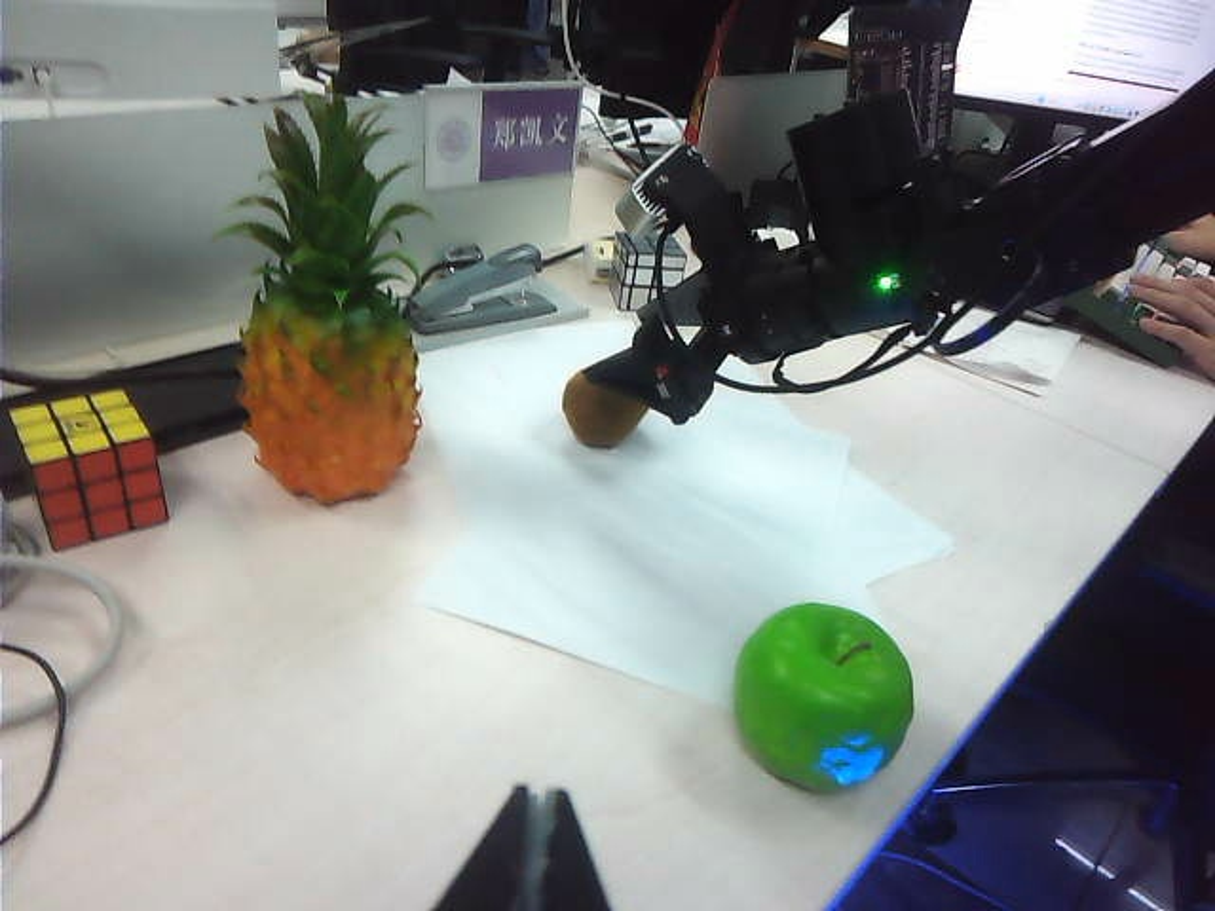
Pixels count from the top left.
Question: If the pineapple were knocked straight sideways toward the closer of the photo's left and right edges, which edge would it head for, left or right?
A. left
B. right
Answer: A. left

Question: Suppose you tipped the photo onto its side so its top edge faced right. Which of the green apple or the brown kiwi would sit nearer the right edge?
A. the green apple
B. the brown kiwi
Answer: B. the brown kiwi

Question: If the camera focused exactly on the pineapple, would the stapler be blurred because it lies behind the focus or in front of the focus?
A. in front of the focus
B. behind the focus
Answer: B. behind the focus

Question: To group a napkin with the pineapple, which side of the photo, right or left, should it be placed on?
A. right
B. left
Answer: B. left

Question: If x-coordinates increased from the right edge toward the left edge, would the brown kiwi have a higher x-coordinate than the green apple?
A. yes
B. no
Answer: A. yes

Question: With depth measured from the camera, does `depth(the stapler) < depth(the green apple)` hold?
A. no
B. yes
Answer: A. no

